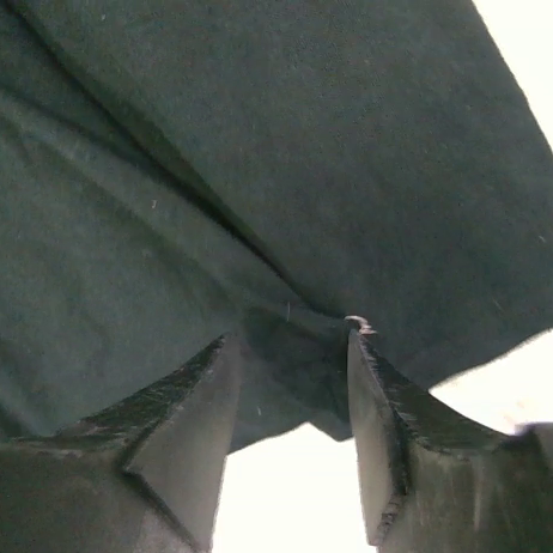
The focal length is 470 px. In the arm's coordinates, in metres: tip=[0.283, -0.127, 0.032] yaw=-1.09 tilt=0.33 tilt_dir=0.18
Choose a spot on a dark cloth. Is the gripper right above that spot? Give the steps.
Dark cloth: at (153, 176)
Spot straight below the gripper: (290, 323)
Error right in the picture ≈ -0.036 m
Error up in the picture ≈ 0.052 m
Picture right, in the arm's axes = (cos(yaw), sin(yaw)) = (cos(-1.09), sin(-1.09)) = (0.462, -0.887)
Picture up, in the arm's axes = (-sin(yaw), cos(yaw)) = (0.887, 0.462)
Move = error right × picture right + error up × picture up = -0.036 × (0.462, -0.887) + 0.052 × (0.887, 0.462) = (0.029, 0.056) m
Target = tip + move = (0.283, -0.127) + (0.029, 0.056) = (0.312, -0.071) m
Distance to move = √(0.029² + 0.056²) = 0.063 m
Lined up (within 0.02 m)? 0.063 ≥ 0.02, so no
